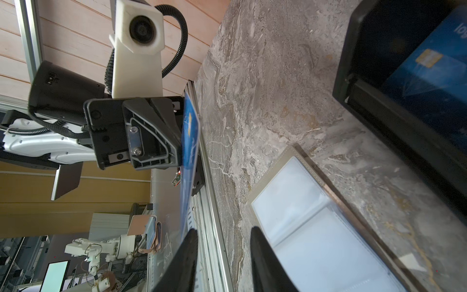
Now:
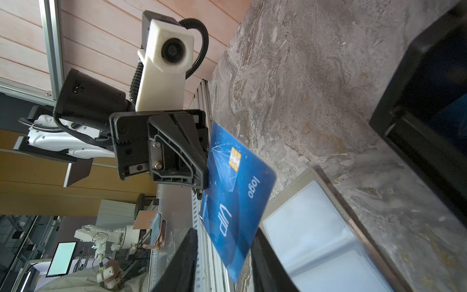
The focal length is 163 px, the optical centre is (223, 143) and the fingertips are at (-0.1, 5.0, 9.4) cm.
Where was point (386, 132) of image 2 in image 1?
[345, 100]
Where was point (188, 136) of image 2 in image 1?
[164, 117]
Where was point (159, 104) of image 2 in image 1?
[137, 91]
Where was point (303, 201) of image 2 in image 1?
[284, 177]
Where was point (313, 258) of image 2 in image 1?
[297, 226]
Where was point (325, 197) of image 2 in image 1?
[303, 169]
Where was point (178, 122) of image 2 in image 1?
[153, 104]
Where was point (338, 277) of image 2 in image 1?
[318, 237]
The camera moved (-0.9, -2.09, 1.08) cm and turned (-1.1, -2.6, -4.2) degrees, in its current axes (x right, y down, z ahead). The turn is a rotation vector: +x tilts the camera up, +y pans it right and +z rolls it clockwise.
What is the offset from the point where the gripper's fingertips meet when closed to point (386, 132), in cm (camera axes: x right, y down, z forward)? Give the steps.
Same point in image 1: (345, 100)
Lens distortion: small
With the camera's turn undone = (345, 100) rotated by (1.1, 2.6, 4.2) degrees = (361, 105)
Parallax in y = 105 − 132 = -27 px
Pixels from centre = 105 − 143 = -38 px
Depth = (focal length × move down − pixels from centre × move ahead) / parallax = (163 × (-2.09) − (-38) × 1.08) / (-27) = (-340.67 − (-41.04)) / (-27) = -299.63 / (-27) = 11.1 cm
Right of the camera = (x − centre x) × depth / focal length = (386 − 223) × 11.1 / 163 = 11.1 cm
Down from the camera = (y − centre y) × depth / focal length = (132 − 143) × 11.1 / 163 = -0.7 cm
Offset = (right, down, depth) − fingertips = (11.1, -0.7, 11.1) − (-0.1, 5.0, 9.4) = (11.2, -5.7, 1.7) cm
If I closed now, would that point be between the fingertips? no
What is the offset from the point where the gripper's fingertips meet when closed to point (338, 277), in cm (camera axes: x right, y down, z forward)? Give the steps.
Same point in image 1: (318, 237)
Lens distortion: small, but non-square pixels can throw off triangulation
Depth by eye ≈ 13.9 cm
Right of the camera ≈ 9.9 cm
Down from the camera ≈ 10.7 cm
Offset = (right, down, depth) − fingertips = (9.9, 10.7, 13.9) − (-0.1, 5.0, 9.4) = (10.0, 5.7, 4.5) cm
If I closed now, would that point be between the fingertips? no
